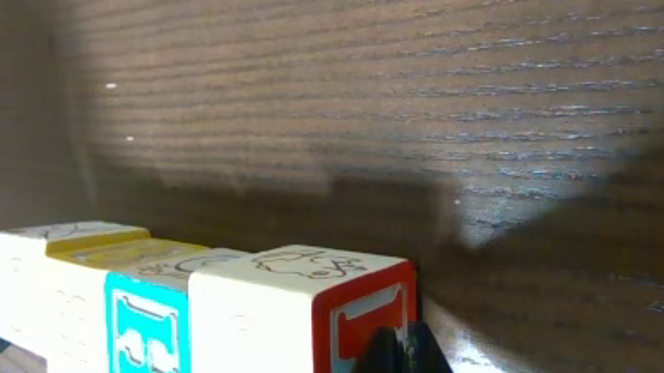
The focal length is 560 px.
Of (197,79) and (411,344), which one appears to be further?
(197,79)

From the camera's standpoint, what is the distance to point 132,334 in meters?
0.114

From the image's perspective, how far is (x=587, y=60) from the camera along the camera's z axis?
0.083m

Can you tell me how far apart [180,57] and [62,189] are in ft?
0.257

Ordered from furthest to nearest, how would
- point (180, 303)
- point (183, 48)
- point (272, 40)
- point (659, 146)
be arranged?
point (183, 48) > point (272, 40) > point (180, 303) > point (659, 146)

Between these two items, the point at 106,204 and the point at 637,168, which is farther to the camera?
the point at 106,204

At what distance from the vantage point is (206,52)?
0.141 meters

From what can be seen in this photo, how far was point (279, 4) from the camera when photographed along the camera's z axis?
0.405 feet

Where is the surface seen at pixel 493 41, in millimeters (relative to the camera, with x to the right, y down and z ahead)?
(28, -25, 93)

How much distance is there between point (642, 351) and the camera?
3.28 inches

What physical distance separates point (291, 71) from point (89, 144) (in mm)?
90

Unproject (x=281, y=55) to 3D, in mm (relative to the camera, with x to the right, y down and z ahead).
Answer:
(-11, -29, 125)

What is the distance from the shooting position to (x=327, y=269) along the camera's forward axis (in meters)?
0.099

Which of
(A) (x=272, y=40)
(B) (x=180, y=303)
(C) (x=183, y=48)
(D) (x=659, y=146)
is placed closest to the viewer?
(D) (x=659, y=146)

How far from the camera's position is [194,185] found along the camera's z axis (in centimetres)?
15.0

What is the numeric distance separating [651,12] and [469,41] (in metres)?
0.030

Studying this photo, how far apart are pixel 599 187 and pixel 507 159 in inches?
0.63

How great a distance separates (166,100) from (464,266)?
0.309 feet

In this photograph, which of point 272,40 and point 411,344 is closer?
point 411,344

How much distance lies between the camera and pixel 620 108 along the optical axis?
0.266 ft

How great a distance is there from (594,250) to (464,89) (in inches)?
1.39

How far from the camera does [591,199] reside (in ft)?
0.280

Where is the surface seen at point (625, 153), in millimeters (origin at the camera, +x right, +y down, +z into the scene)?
(45, -5, 81)
